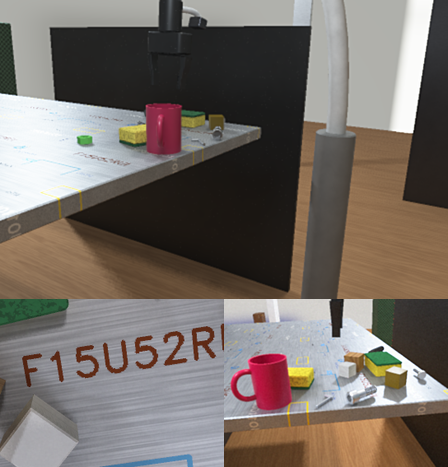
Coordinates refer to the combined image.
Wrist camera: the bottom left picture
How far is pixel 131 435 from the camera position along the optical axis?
0.847 ft

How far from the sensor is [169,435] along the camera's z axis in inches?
10.26

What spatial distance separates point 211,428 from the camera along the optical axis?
0.262m

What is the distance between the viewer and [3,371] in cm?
24.3

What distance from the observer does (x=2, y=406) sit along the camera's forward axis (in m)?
0.247

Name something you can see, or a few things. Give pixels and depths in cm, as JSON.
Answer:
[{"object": "block", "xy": [39, 440], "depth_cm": 22.2}]

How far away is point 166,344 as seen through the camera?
0.818 feet
